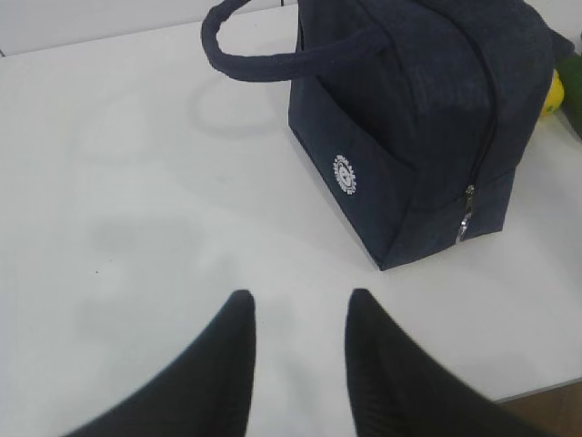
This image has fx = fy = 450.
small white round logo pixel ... 343,174
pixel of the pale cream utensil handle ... Not in the image
